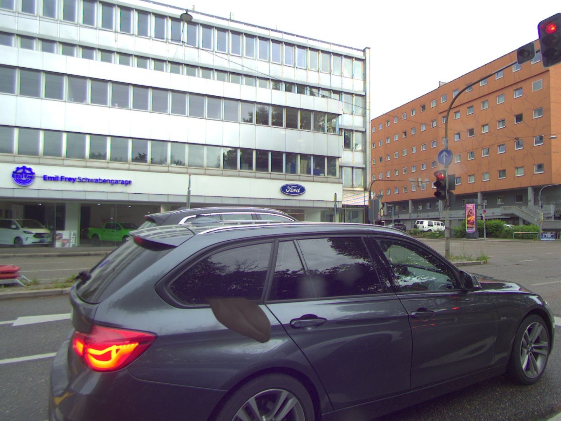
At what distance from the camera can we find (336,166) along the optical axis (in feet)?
95.4

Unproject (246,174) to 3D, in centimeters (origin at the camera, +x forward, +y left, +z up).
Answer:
(2599, 252, 261)

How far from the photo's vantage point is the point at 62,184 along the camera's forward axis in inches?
849

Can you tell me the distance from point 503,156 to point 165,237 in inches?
2549

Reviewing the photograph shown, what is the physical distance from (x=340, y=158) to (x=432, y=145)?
43476 millimetres

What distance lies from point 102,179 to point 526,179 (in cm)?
5651

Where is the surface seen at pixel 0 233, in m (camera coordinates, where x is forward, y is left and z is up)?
(23.57, 18.95, -1.53)

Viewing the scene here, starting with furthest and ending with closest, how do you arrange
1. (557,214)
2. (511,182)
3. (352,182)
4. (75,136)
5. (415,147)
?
(415,147), (511,182), (557,214), (352,182), (75,136)

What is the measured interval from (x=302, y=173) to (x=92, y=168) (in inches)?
583

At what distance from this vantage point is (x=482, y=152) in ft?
191

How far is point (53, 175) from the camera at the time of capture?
70.2ft

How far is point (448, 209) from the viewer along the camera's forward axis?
64380mm

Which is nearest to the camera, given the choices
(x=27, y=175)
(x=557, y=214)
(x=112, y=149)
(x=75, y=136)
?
(x=27, y=175)

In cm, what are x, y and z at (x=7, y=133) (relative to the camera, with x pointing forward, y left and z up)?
(2263, 1771, 482)

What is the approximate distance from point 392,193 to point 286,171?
58.3 meters

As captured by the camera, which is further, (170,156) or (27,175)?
(170,156)

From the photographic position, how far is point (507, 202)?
168ft

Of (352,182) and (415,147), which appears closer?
(352,182)

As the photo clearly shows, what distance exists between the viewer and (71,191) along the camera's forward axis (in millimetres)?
21775

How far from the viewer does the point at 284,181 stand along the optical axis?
27.0m

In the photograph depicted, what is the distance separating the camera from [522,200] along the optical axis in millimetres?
54932

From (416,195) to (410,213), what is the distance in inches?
147
